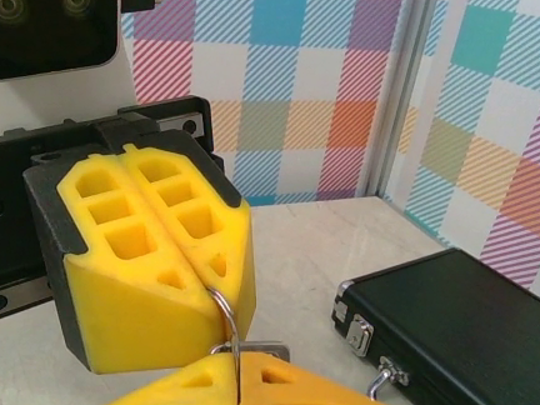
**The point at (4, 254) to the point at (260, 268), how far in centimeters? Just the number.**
51.9

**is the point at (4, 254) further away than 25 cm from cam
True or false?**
false

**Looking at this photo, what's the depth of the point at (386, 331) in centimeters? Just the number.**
49.1

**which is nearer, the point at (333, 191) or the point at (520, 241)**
point at (520, 241)

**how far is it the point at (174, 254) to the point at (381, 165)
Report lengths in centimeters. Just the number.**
86.4

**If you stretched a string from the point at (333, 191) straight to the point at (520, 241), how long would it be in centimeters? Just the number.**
34.2

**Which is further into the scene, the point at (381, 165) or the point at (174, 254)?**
point at (381, 165)

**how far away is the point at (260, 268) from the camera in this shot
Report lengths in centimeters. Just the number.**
65.7

